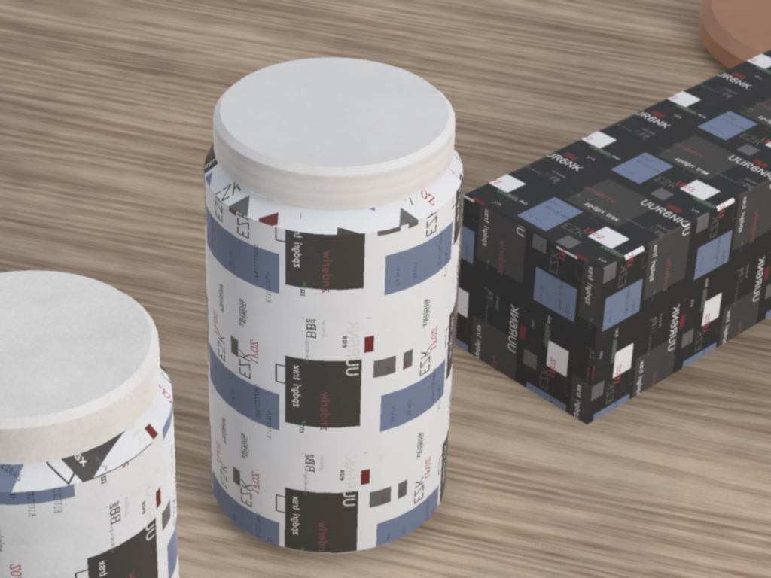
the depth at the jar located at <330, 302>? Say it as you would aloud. Sixty-two centimetres.
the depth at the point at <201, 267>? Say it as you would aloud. Eighty-three centimetres.
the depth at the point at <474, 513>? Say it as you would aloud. Seventy-one centimetres.
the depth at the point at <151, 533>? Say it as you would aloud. Fifty-seven centimetres.
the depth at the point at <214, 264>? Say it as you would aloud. Sixty-four centimetres.
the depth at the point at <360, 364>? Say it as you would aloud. Sixty-four centimetres.
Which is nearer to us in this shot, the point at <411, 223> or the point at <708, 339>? The point at <411, 223>.
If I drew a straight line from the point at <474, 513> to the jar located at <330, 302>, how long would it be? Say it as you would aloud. Twelve centimetres.
